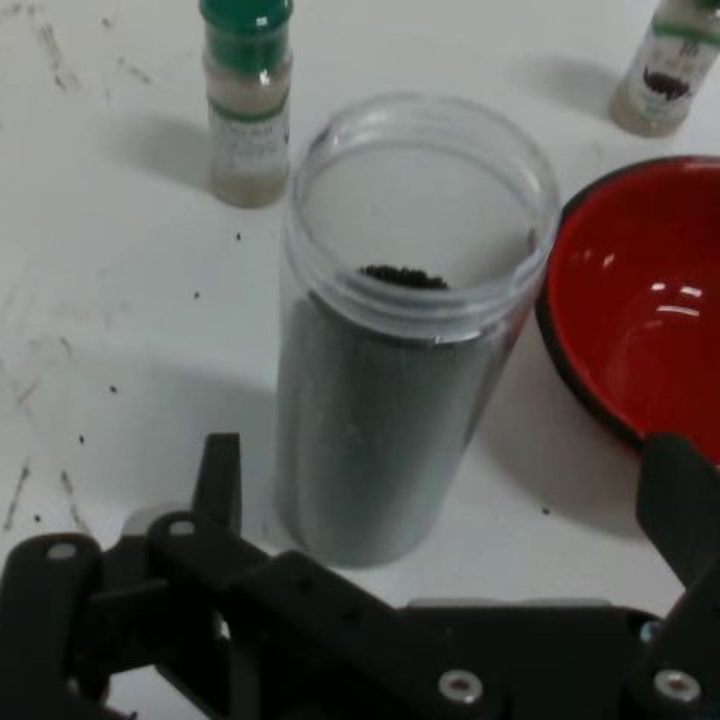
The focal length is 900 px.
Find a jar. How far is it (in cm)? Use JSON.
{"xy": [246, 30], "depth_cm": 34.5}
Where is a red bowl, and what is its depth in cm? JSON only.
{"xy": [656, 299], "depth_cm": 39.0}
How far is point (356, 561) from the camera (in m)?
0.34
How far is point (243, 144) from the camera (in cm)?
39.3
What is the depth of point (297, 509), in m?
0.33
